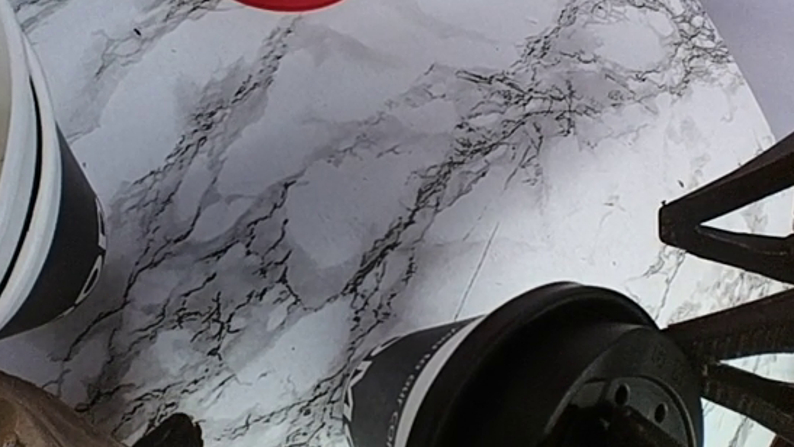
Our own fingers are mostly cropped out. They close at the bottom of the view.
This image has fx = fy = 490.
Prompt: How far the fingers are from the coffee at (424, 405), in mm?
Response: 10 millimeters

